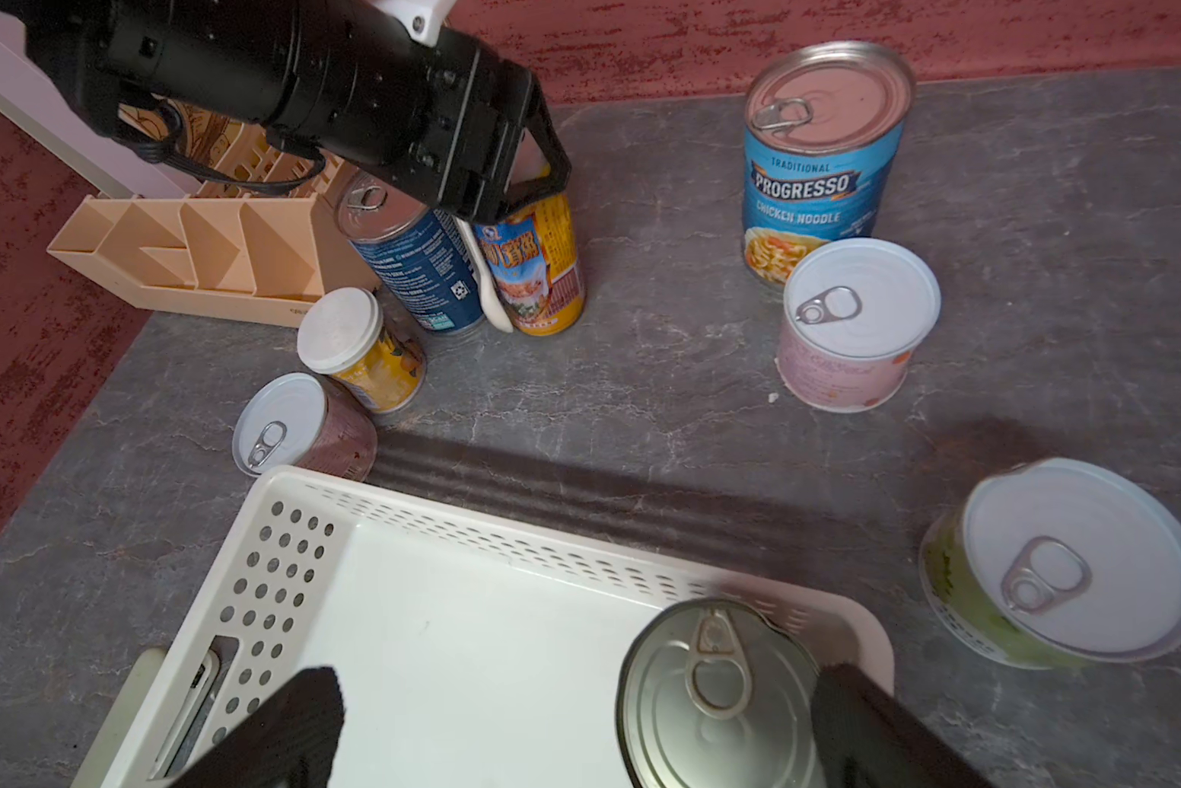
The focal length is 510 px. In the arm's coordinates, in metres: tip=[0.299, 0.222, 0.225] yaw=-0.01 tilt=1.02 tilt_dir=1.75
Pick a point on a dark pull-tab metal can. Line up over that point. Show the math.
Dark pull-tab metal can: at (725, 726)
Where the gripper would land: (658, 712)
Gap right in the image ≈ 0.023 m
Gap up in the image ≈ -0.004 m
Image right, in the arm's axes = (cos(yaw), sin(yaw)) = (cos(-0.01), sin(-0.01)) = (1.000, -0.010)
Image up, in the arm's axes = (-sin(yaw), cos(yaw)) = (0.010, 1.000)
Move = gap right · image right + gap up · image up = 0.023 · (1.000, -0.010) + (-0.004) · (0.010, 1.000) = (0.023, -0.004) m
Goal = tip + move = (0.299, 0.222) + (0.023, -0.004) = (0.322, 0.218) m
Distance to move = √(0.023² + (-0.004)²) = 0.023 m
Already lined up (within 0.02 m)? 0.023 ≥ 0.02, so no
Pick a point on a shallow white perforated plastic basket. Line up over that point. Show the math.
Shallow white perforated plastic basket: at (278, 575)
Where the gripper would land: (658, 712)
Gap right in the image ≈ -0.241 m
Gap up in the image ≈ 0.072 m
Image right, in the arm's axes = (cos(yaw), sin(yaw)) = (cos(-0.01), sin(-0.01)) = (1.000, -0.010)
Image up, in the arm's axes = (-sin(yaw), cos(yaw)) = (0.010, 1.000)
Move = gap right · image right + gap up · image up = -0.241 · (1.000, -0.010) + 0.072 · (0.010, 1.000) = (-0.240, 0.074) m
Goal = tip + move = (0.299, 0.222) + (-0.240, 0.074) = (0.059, 0.296) m
Distance to move = √((-0.240)² + 0.074²) = 0.251 m
Already lined up (within 0.02 m)? 0.251 ≥ 0.02, so no
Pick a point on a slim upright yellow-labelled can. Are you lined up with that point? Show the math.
Slim upright yellow-labelled can: at (536, 275)
Where the gripper would land: (658, 712)
Gap right in the image ≈ -0.066 m
Gap up in the image ≈ 0.240 m
Image right, in the arm's axes = (cos(yaw), sin(yaw)) = (cos(-0.01), sin(-0.01)) = (1.000, -0.010)
Image up, in the arm's axes = (-sin(yaw), cos(yaw)) = (0.010, 1.000)
Move = gap right · image right + gap up · image up = -0.066 · (1.000, -0.010) + 0.240 · (0.010, 1.000) = (-0.064, 0.241) m
Goal = tip + move = (0.299, 0.222) + (-0.064, 0.241) = (0.235, 0.463) m
Distance to move = √((-0.064)² + 0.241²) = 0.249 m
Lined up (within 0.02 m)? 0.249 ≥ 0.02, so no
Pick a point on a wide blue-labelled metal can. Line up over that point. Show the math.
Wide blue-labelled metal can: at (416, 266)
Where the gripper would land: (658, 712)
Gap right in the image ≈ -0.154 m
Gap up in the image ≈ 0.260 m
Image right, in the arm's axes = (cos(yaw), sin(yaw)) = (cos(-0.01), sin(-0.01)) = (1.000, -0.010)
Image up, in the arm's axes = (-sin(yaw), cos(yaw)) = (0.010, 1.000)
Move = gap right · image right + gap up · image up = -0.154 · (1.000, -0.010) + 0.260 · (0.010, 1.000) = (-0.151, 0.262) m
Goal = tip + move = (0.299, 0.222) + (-0.151, 0.262) = (0.148, 0.484) m
Distance to move = √((-0.151)² + 0.262²) = 0.302 m
Already lined up (within 0.02 m)? 0.302 ≥ 0.02, so no
